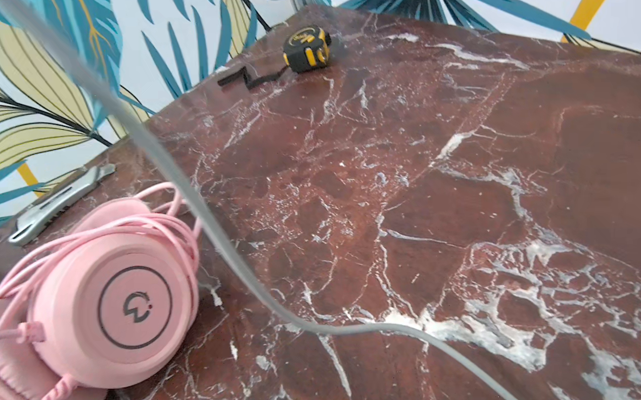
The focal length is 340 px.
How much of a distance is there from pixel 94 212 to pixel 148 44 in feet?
1.24

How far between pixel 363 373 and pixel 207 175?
297 mm

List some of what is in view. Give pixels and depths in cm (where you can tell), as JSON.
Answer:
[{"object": "pink headphones", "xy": [102, 315], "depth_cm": 21.4}, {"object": "yellow tape measure", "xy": [306, 47], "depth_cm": 47.4}, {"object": "metal utility knife", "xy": [61, 205], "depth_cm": 48.3}, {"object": "white cable", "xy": [229, 251]}]

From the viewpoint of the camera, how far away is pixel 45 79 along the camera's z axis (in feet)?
1.84

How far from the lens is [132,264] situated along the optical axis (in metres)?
0.24

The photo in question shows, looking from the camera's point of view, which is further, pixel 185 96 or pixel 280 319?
pixel 185 96

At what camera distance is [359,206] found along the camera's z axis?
0.30 meters

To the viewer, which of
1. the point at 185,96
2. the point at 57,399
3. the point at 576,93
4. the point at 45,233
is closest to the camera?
the point at 57,399

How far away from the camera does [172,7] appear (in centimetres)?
62.1

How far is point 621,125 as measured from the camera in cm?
26.1

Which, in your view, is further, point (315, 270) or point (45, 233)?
point (45, 233)

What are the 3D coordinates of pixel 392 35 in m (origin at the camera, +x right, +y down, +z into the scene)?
(0.098, -0.205, 0.481)

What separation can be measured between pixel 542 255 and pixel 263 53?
520mm

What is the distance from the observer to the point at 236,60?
0.62m

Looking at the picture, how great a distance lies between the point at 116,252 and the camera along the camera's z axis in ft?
0.74

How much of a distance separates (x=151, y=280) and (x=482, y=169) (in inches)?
10.56

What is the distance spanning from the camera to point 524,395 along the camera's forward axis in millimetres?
172

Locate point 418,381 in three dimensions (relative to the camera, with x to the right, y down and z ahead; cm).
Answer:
(5.9, 10.2, 19.4)
